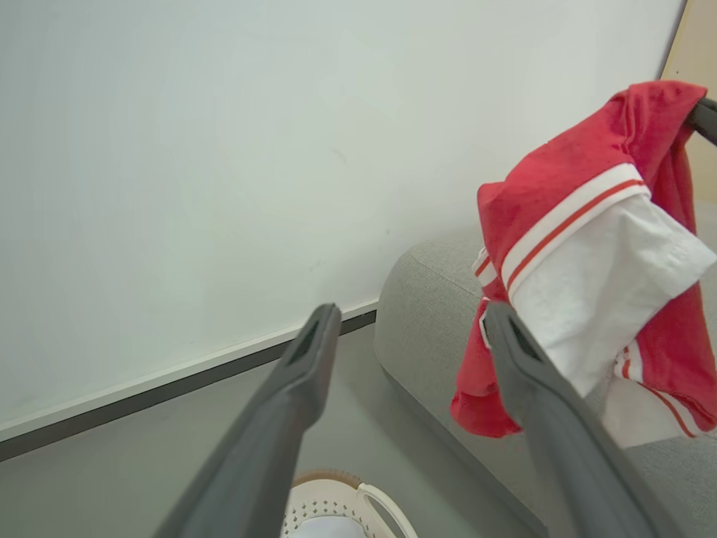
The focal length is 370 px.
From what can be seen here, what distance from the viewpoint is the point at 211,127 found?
23.23 inches

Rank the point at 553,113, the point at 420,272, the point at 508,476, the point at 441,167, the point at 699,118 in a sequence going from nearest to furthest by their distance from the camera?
the point at 699,118, the point at 508,476, the point at 420,272, the point at 441,167, the point at 553,113

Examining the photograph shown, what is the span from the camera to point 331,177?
29.02 inches

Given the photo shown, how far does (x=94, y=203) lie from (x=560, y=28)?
111.0 cm

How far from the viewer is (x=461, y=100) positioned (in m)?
0.832

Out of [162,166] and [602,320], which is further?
[162,166]

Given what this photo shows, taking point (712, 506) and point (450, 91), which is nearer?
point (712, 506)

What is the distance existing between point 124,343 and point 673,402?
0.741m

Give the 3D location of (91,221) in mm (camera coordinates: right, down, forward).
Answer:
(-376, -67, 556)

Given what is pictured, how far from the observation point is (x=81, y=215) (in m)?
0.547

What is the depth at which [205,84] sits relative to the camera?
563 mm

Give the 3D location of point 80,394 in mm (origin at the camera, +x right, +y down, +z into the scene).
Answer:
(-464, 212, 643)

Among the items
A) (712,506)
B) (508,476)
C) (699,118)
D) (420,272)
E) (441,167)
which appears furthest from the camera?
(441,167)

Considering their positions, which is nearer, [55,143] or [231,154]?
[55,143]

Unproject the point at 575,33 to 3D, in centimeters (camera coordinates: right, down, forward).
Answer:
(59.6, -65.5, 94.1)

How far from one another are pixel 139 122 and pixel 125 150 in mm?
44

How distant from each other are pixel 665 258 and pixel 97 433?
84.0 cm

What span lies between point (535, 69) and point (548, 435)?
1.112m

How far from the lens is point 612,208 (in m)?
0.164

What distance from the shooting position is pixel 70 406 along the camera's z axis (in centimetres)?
63.2

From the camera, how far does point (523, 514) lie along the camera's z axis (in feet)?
1.542

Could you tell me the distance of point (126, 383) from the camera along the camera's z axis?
678mm

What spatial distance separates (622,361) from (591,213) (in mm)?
99
